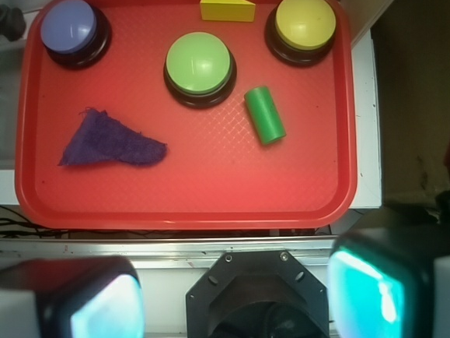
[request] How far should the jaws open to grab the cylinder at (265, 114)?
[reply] My estimate is 29 millimeters.
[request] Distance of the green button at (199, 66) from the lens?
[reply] Around 275 millimeters.
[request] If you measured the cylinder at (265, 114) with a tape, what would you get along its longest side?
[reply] close to 62 millimeters
